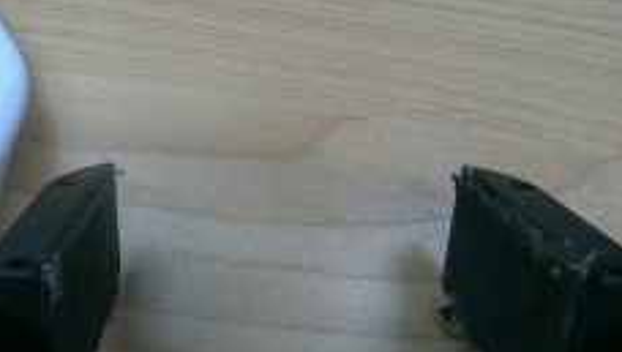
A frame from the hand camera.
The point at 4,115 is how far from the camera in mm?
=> 110 millimetres
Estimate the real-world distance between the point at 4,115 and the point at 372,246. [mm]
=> 76 millimetres
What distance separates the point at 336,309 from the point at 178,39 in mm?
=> 71 millimetres
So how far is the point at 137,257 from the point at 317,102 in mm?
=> 51 millimetres
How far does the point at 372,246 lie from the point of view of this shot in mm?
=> 114 millimetres
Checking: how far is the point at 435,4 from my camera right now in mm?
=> 148 millimetres
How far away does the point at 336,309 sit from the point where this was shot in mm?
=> 107 millimetres
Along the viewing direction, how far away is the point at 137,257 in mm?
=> 106 millimetres
